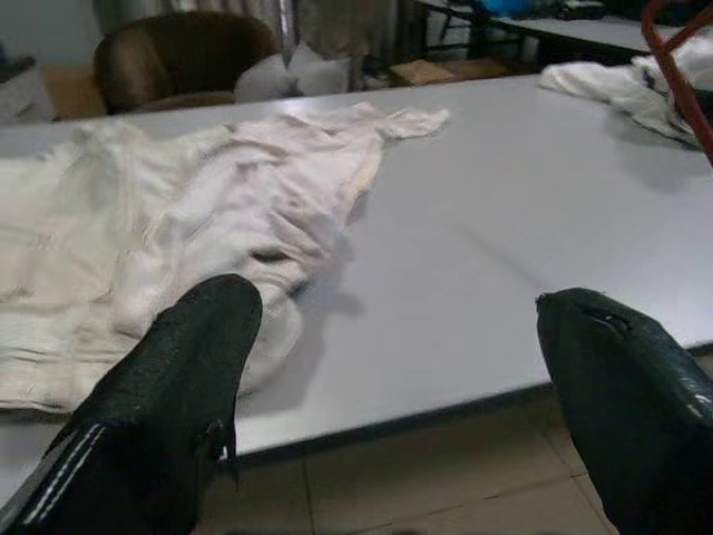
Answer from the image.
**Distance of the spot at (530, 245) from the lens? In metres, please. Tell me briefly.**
It's roughly 0.400 meters from the lens.

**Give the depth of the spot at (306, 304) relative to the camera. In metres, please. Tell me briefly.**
Around 0.343 meters.

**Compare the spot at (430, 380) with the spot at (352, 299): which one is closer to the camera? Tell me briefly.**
The spot at (430, 380) is in front.

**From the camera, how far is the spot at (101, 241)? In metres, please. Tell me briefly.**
Around 0.391 meters.

